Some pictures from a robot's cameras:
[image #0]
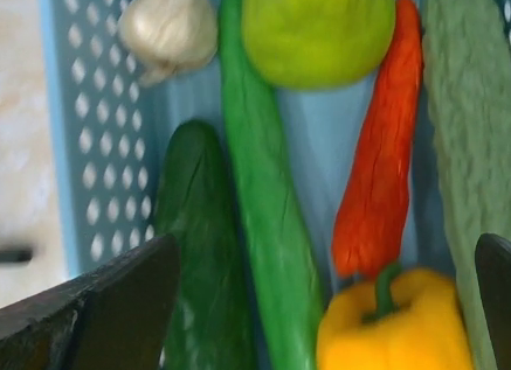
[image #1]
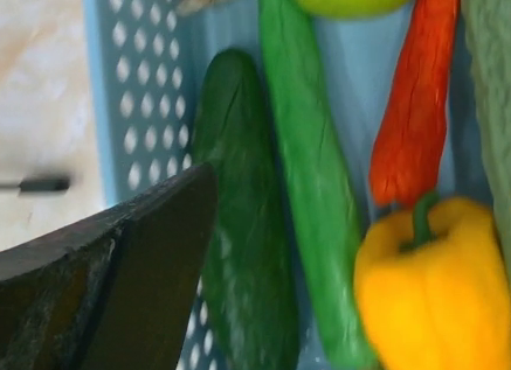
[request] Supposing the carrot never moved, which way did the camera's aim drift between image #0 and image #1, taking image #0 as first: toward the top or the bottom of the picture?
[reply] The bottom.
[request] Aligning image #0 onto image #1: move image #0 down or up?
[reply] Up.
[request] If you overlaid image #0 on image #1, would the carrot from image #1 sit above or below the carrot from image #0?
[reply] Above.
